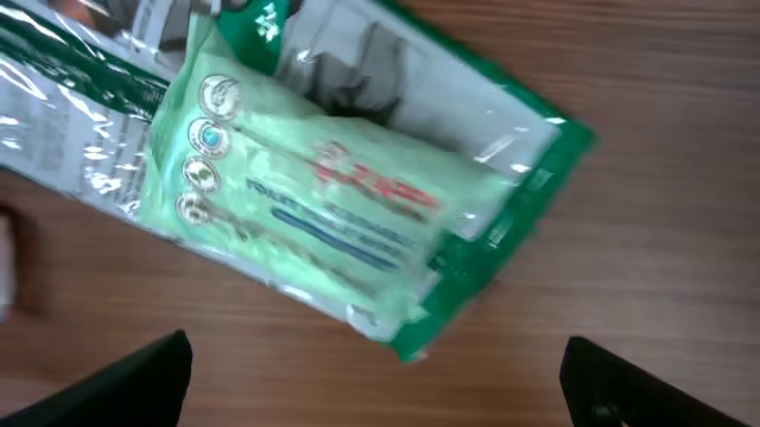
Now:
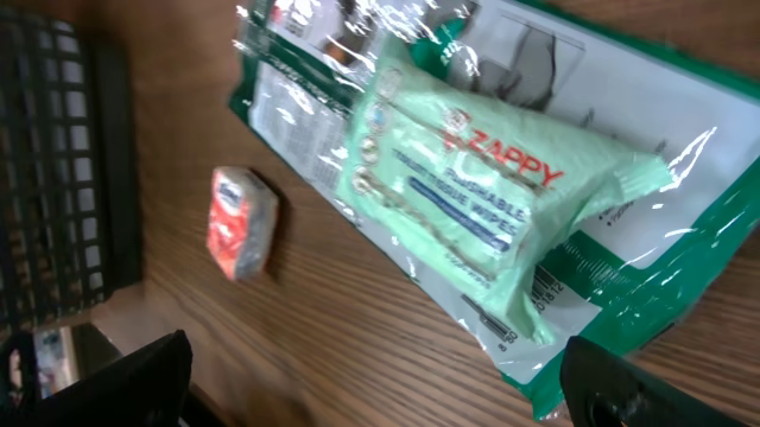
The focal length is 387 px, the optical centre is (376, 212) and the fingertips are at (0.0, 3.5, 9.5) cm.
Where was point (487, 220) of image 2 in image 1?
[379, 249]
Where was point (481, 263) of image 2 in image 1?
[371, 283]
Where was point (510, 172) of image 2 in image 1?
[398, 206]
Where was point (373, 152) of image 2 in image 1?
[207, 177]
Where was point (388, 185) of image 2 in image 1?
[238, 214]
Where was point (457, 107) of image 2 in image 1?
[331, 138]
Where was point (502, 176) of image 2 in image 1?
[390, 210]
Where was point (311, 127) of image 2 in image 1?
[51, 119]
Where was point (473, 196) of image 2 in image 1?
[362, 230]
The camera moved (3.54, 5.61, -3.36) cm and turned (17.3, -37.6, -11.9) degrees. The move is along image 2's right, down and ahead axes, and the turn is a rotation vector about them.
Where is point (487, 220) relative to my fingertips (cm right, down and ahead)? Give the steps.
Same point in image 1: (379, 249)
Lens distortion: small
Corrected for the turn = (379, 249) rotated by (-17.3, 37.6, 11.9) degrees = (667, 441)
Parallax in y = 441 − 220 = 221 px
Pixels from centre = 441 − 212 = 229 px
Depth = (focal length × move down − pixels from centre × move ahead) ÷ parallax = (387 × 5.61 − 229 × (-3.36)) ÷ 221 = (2171.07 − (-769.44)) ÷ 221 = 2940.51 ÷ 221 = 13.3 cm
Right of the camera = (x − centre x) × depth ÷ focal length = (487 − 376) × 13.3 ÷ 387 = 3.8 cm
Down from the camera = (y − centre y) × depth ÷ focal length = (220 − 212) × 13.3 ÷ 387 = 0.3 cm
From the fingertips = (right, down, depth) − fingertips = (3.8, 0.3, 13.3) − (0.0, 3.5, 9.5) = (3.8, -3.2, 3.8) cm
Between the fingers? no
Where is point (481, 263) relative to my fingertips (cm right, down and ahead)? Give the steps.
Same point in image 1: (371, 283)
Lens distortion: small
Corrected for the turn = (371, 283) rotated by (-17.3, 37.6, 11.9) degrees = (647, 486)
Parallax in y = 486 − 263 = 223 px
Pixels from centre = 486 − 212 = 274 px
Depth = (focal length × move down − pixels from centre × move ahead) ÷ parallax = (387 × 5.61 − 274 × (-3.36)) ÷ 223 = (2171.07 − (-920.64)) ÷ 223 = 3091.71 ÷ 223 = 13.9 cm
Right of the camera = (x − centre x) × depth ÷ focal length = (481 − 376) × 13.9 ÷ 387 = 3.8 cm
Down from the camera = (y − centre y) × depth ÷ focal length = (263 − 212) × 13.9 ÷ 387 = 1.8 cm
From the fingertips = (right, down, depth) − fingertips = (3.8, 1.8, 13.9) − (0.0, 3.5, 9.5) = (3.8, -1.7, 4.4) cm
Between the fingers? no
